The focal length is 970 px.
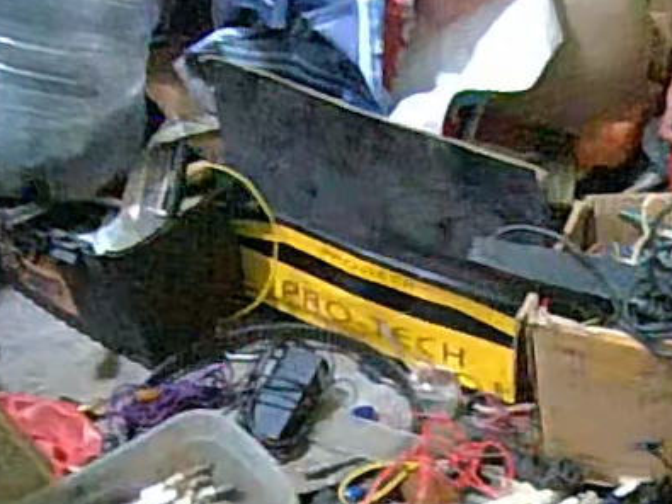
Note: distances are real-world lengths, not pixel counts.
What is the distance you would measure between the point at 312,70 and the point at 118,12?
24.5 cm

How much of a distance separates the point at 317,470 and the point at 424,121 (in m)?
0.376

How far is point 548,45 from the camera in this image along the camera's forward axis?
3.014 feet

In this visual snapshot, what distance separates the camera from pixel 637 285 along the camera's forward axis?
83.2 centimetres

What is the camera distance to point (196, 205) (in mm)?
1144

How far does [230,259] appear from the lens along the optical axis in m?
1.175

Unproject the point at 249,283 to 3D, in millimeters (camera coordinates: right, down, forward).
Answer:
(-105, 39, 1184)

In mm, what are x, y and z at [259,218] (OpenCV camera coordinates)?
(-90, -39, 1150)

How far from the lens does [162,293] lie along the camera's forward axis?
46.17 inches

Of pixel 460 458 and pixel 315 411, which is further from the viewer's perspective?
pixel 315 411

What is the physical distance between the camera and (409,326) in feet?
3.636

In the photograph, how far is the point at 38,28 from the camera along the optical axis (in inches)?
41.23

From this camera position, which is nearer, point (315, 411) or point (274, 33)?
point (274, 33)

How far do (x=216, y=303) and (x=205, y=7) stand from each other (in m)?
0.349

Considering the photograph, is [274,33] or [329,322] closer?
[274,33]

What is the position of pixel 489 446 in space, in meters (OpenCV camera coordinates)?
(0.156, 0.198, 0.974)

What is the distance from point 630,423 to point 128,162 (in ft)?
2.045

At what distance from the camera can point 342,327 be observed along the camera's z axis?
115.3 cm

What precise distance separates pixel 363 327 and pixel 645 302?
1.282ft

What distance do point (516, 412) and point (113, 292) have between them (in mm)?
491

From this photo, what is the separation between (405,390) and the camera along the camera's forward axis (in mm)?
1125
